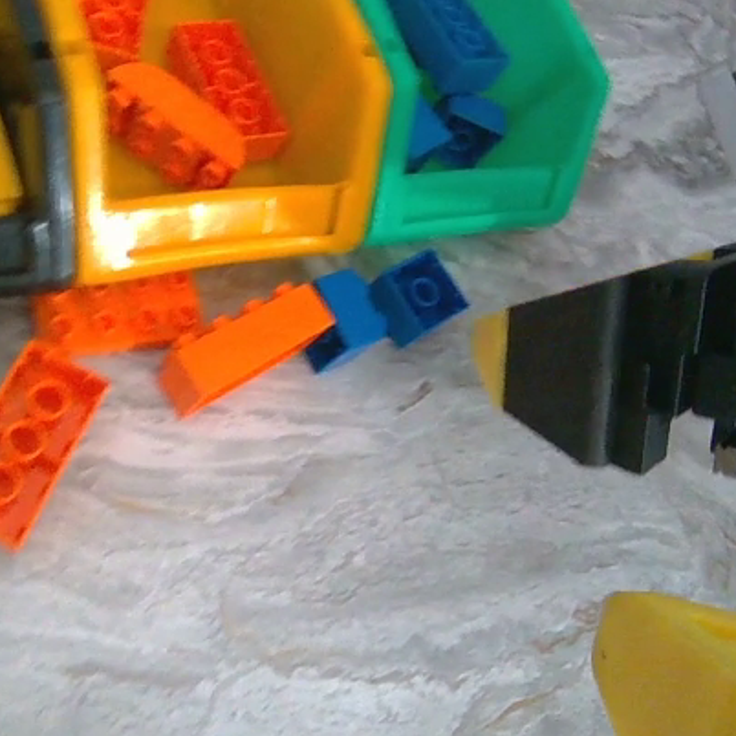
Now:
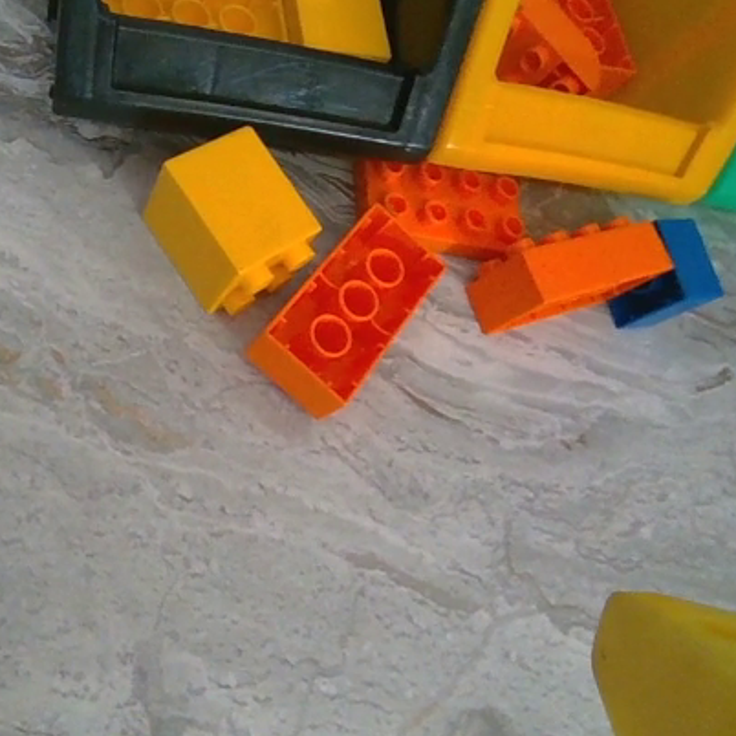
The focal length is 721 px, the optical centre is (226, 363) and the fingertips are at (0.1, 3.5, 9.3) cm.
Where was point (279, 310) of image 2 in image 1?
out of view
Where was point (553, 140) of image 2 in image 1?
[196, 235]
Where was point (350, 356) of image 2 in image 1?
[23, 495]
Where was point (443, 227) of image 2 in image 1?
[116, 334]
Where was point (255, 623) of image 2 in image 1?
out of view
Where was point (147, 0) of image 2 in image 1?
out of view
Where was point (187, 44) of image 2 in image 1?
out of view
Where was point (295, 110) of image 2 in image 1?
out of view
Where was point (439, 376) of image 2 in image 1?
[139, 472]
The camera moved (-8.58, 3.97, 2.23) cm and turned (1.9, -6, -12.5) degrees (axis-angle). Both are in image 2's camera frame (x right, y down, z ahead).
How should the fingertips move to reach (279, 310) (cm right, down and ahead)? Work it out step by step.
In image 1: out of view, so can't triangulate
Estimated depth ≈ 21.1 cm
Right of the camera = (x - centre x) × depth / focal length = (279 - 226) × 21.1 / 721 = 1.6 cm
Down from the camera = (y - centre y) × depth / focal length = (310 - 363) × 21.1 / 721 = -1.6 cm
Offset = (right, down, depth) - fingertips = (1.6, -1.6, 21.1) - (0.1, 3.5, 9.3) = (1.5, -5.1, 11.8) cm
Between the fingers? no
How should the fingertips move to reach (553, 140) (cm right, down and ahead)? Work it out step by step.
In image 1: (196, 235)
Lens distortion: small
Without the rotation = (196, 235) rotated by (-1.9, 6, 12.5) degrees = (297, 264)
Disparity in x = 297 - 553 = -256 px
Pixels from centre = 297 - 226 = 71 px
Depth = (focal length × move right - pixels from centre × move ahead) / disparity = (721 × (-8.58) - 71 × 2.23) / (-256) = (-6186.18 - 158.33) / (-256) = -6344.51 / (-256) = 24.8 cm
Right of the camera ≈ 11.4 cm
Down from the camera ≈ -7.8 cm
Offset = (right, down, depth) - fingertips = (11.4, -7.8, 24.8) - (0.1, 3.5, 9.3) = (11.3, -11.3, 15.5) cm
Between the fingers? no
